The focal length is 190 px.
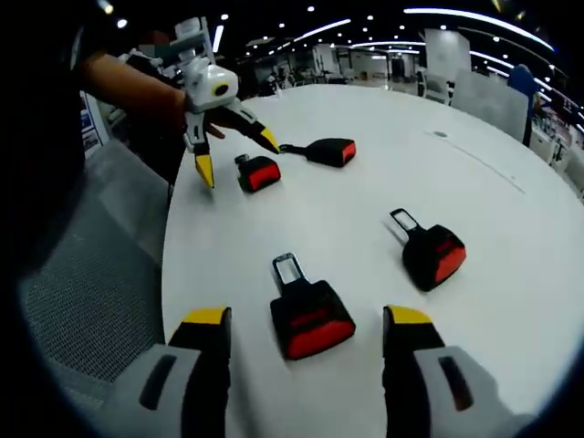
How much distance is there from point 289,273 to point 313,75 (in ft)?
20.130

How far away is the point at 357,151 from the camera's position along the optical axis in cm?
31.4

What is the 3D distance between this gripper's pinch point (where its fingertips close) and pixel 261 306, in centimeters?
4.5

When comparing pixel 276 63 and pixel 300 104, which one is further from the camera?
pixel 276 63

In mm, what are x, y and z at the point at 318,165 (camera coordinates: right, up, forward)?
(31, 92, 296)

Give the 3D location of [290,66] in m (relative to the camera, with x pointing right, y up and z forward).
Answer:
(-0.260, 4.775, 4.390)

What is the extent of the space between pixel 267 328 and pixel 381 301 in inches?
3.69

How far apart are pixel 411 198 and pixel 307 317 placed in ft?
0.626

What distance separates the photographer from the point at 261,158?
0.950 ft

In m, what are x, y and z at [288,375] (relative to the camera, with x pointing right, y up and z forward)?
(-0.007, -0.109, 0.107)

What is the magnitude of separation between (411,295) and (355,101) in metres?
0.770

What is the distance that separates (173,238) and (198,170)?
0.344ft

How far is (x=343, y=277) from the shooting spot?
0.158m

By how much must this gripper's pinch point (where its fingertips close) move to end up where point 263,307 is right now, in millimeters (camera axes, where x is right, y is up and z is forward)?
(-34, -9, 25)

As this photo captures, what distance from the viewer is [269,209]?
0.782ft

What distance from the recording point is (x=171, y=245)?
225 millimetres

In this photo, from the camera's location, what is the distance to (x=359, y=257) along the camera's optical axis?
16.9 cm

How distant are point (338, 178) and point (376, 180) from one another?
0.178 feet

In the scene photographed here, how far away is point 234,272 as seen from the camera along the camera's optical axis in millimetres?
180

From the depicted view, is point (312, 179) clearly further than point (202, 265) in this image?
Yes

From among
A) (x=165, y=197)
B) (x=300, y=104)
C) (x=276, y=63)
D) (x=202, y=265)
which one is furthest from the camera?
(x=276, y=63)

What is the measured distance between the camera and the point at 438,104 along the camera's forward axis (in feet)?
2.098

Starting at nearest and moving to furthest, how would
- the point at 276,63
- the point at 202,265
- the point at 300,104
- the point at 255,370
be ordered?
the point at 255,370, the point at 202,265, the point at 300,104, the point at 276,63

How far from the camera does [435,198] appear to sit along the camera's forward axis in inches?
7.98

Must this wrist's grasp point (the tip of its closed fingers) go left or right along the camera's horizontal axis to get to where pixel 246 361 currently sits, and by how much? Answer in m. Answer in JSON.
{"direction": "left", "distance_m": 0.045}

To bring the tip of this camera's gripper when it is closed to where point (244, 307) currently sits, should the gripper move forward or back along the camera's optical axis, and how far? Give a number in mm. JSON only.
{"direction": "forward", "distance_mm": 27}

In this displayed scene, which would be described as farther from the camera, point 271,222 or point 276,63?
point 276,63
